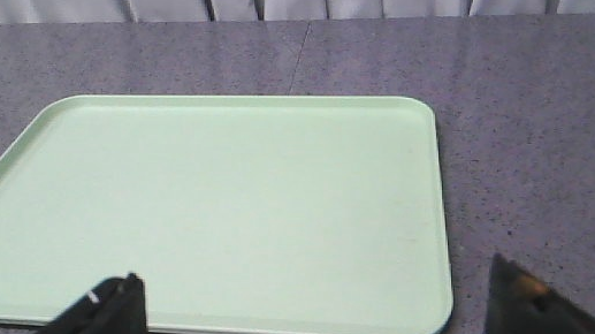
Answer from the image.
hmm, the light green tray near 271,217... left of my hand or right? The lateral correction needed for the light green tray near 271,217 is to the left.
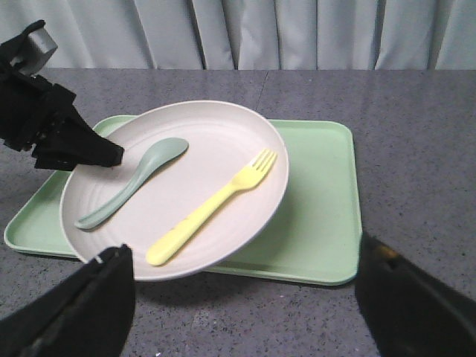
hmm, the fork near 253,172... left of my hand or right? The lateral correction needed for the fork near 253,172 is to the right.
